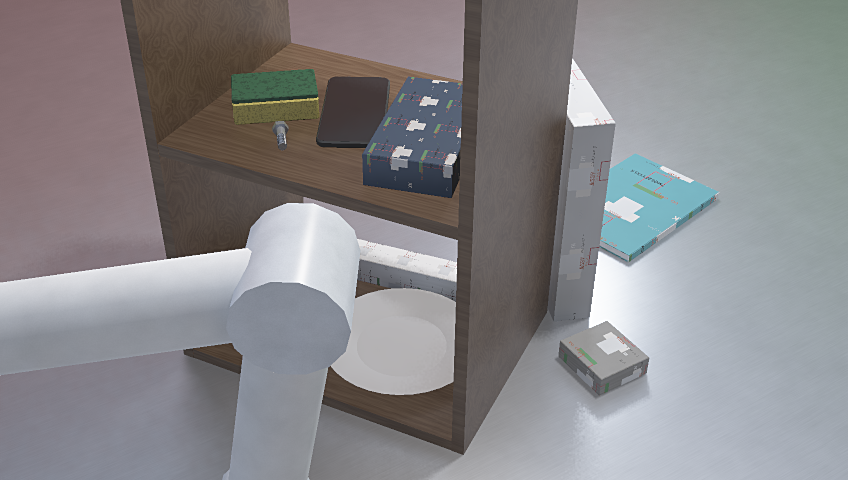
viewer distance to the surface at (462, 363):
44in
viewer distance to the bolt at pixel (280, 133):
44in
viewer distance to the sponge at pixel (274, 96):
45in
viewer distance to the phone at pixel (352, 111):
46in
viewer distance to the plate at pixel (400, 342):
52in
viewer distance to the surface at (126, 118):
71in
